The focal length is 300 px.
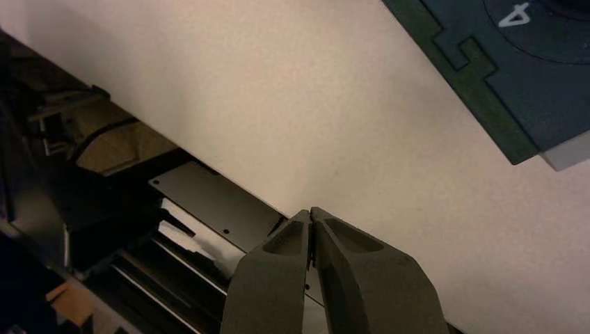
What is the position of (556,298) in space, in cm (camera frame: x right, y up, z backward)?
(19.3, -9.8, -21.6)

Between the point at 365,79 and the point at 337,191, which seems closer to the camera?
the point at 365,79

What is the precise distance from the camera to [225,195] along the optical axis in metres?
0.50

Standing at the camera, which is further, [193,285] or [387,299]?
[193,285]

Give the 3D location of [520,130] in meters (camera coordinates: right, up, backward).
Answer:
(0.091, 0.014, -0.118)

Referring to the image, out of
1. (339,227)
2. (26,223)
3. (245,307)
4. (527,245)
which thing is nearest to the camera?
(245,307)

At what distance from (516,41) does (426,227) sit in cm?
16.2

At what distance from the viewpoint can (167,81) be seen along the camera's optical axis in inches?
11.56

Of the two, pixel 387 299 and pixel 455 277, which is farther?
pixel 455 277

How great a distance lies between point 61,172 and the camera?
336mm

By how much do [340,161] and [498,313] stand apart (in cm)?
17.7

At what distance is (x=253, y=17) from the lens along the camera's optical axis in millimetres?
236

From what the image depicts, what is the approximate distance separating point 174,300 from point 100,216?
0.12 m

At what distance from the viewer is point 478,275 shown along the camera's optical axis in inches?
9.19

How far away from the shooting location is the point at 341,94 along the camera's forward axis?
229 millimetres

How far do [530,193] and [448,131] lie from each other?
0.224 feet

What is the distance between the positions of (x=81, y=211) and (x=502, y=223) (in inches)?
14.65

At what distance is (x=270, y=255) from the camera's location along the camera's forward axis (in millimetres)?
85

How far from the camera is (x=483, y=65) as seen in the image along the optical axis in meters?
0.12

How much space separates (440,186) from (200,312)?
0.27 m

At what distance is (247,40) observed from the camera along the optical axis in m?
0.24

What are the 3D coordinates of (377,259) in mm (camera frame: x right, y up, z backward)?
(24, -27, -84)

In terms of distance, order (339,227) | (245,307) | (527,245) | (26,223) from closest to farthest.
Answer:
(245,307) → (339,227) → (527,245) → (26,223)
